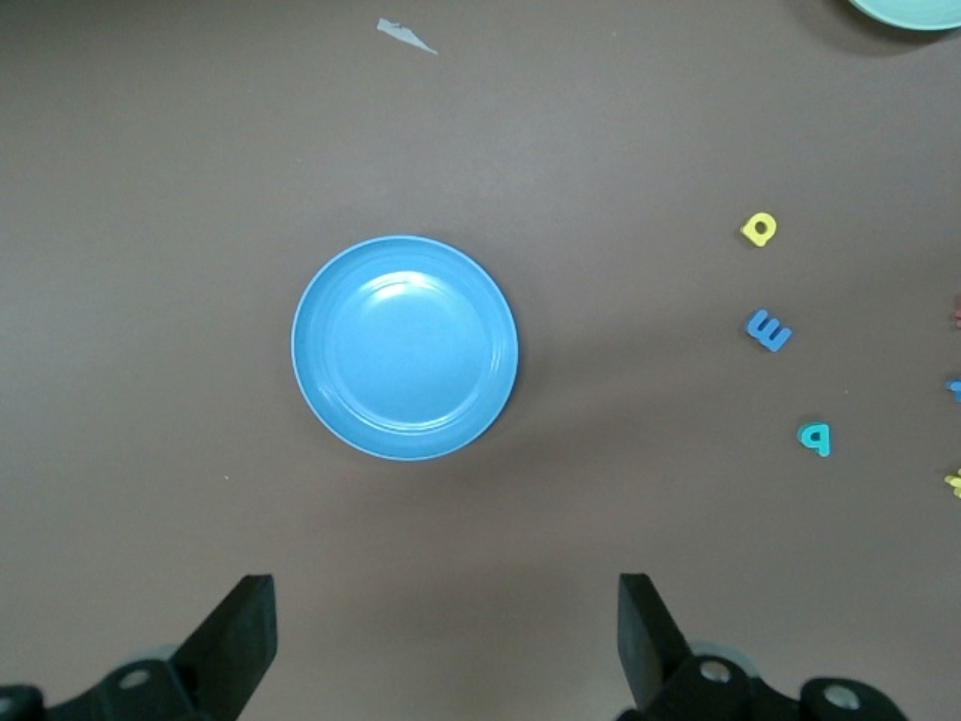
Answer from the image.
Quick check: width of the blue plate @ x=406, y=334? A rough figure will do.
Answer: approximately 20 cm
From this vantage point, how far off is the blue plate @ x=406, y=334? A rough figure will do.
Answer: approximately 52 cm
